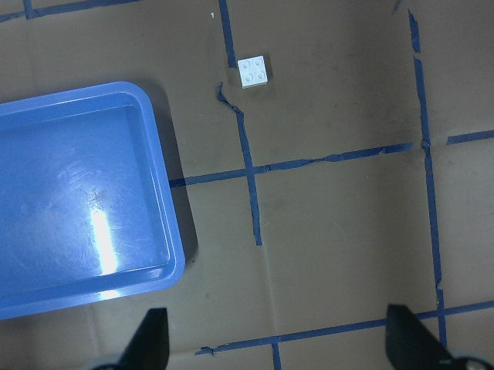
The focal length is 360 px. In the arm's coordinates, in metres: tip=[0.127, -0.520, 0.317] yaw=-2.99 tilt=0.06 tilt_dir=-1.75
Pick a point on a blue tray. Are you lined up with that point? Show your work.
Blue tray: pixel (89, 234)
Going straight down, the gripper lands at: (253, 216)
Gap right in the image ≈ -0.218 m
Gap up in the image ≈ -0.020 m
Image right, in the arm's axes = (cos(yaw), sin(yaw)) = (cos(-2.99), sin(-2.99)) = (-0.989, -0.151)
Image up, in the arm's axes = (-sin(yaw), cos(yaw)) = (0.151, -0.989)
Move = gap right × image right + gap up × image up = -0.218 × (-0.989, -0.151) + (-0.020) × (0.151, -0.989) = (0.213, 0.053) m
Target = tip + move = (0.127, -0.520) + (0.213, 0.053) = (0.340, -0.467) m
Distance to move = √(0.213² + 0.053²) = 0.219 m
Lined up (within 0.02 m)? 0.219 ≥ 0.02, so no
